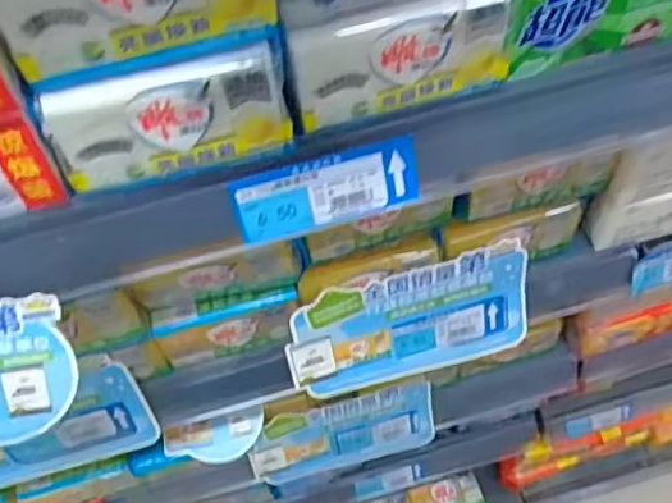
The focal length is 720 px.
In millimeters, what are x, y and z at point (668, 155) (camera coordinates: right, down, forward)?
(232, -67, 503)

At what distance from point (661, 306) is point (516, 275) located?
0.257 meters

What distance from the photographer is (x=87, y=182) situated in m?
0.356

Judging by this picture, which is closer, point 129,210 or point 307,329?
point 129,210

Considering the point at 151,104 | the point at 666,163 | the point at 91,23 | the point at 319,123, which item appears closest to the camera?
the point at 91,23

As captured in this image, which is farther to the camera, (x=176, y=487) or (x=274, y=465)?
(x=176, y=487)

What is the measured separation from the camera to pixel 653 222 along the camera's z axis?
1.867 ft

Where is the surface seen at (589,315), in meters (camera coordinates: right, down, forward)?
(0.257, 0.065, 0.729)

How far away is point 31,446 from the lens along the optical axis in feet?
1.852

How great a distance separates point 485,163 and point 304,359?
0.209 meters

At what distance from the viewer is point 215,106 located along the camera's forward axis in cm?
33.4

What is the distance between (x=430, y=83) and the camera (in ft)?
1.215

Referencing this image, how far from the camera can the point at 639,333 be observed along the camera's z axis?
30.04 inches

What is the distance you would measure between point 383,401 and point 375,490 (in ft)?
0.933

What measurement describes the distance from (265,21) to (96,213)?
142mm

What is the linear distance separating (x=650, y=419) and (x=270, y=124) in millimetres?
983

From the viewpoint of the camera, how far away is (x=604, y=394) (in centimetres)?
99.0

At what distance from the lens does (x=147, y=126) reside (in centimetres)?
33.7

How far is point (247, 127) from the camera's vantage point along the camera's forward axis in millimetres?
353

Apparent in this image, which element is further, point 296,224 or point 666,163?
point 666,163

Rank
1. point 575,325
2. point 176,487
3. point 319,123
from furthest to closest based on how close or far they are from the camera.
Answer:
point 176,487 → point 575,325 → point 319,123

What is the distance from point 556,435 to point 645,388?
13.9cm

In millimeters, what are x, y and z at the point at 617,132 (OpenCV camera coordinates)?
(188, -79, 482)
